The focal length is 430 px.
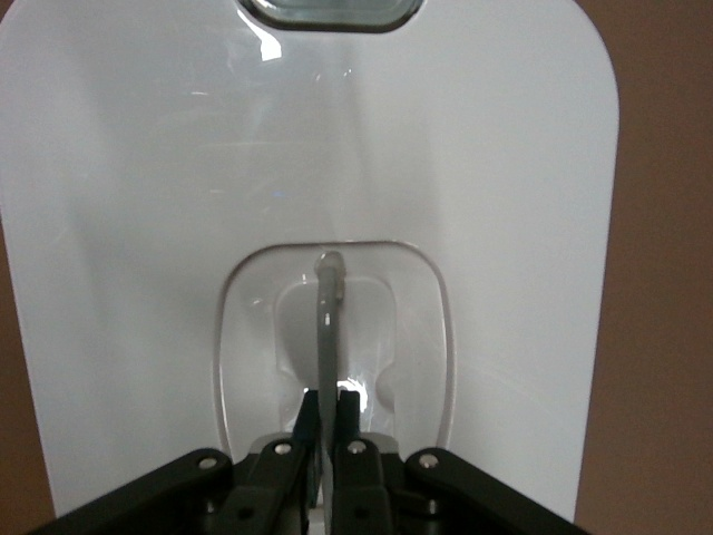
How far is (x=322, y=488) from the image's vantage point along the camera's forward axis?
0.483 ft

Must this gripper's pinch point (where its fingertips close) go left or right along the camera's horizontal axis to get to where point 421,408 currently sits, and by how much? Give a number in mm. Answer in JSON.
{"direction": "right", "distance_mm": 41}

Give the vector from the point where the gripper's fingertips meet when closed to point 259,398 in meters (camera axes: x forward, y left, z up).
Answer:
(0.039, 0.037, 0.003)

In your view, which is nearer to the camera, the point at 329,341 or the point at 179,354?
the point at 329,341

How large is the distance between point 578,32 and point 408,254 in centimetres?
11.7

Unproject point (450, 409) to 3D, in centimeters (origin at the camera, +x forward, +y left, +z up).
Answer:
(21.8, -4.6, -6.9)

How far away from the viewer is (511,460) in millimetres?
232

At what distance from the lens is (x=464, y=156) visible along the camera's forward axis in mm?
190

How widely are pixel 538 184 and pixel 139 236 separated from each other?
0.178 meters

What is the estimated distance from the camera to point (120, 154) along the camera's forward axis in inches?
7.09

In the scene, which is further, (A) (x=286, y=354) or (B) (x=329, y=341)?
(A) (x=286, y=354)

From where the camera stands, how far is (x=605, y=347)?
241mm

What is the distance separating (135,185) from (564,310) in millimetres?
205

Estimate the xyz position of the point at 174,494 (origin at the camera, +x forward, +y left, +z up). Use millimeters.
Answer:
(100, 43, -52)

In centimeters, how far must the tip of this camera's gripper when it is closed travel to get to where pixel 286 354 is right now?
4.9

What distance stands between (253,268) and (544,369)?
15.0cm

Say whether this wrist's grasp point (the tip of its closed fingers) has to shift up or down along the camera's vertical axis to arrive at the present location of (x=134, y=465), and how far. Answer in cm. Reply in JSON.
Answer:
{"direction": "down", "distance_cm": 3.2}

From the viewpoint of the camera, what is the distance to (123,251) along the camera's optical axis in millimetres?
186

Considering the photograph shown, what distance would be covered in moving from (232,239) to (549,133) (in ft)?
0.483

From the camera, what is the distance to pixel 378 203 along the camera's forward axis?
0.636ft

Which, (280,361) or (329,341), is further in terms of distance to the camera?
(280,361)

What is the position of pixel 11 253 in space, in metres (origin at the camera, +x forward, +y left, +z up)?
(0.181, 0.147, 0.008)

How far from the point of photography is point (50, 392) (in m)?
0.196

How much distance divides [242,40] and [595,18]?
165 millimetres

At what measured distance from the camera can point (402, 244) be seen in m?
0.201
